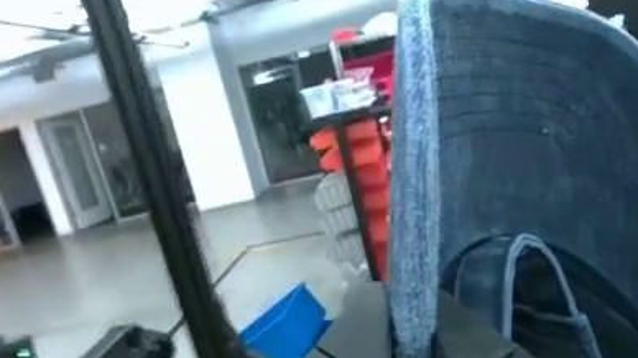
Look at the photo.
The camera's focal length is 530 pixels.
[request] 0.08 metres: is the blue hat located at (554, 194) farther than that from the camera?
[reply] yes
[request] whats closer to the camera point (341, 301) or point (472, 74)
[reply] point (472, 74)
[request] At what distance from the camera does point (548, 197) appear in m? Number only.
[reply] 0.152
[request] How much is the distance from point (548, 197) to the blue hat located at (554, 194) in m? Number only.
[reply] 0.002
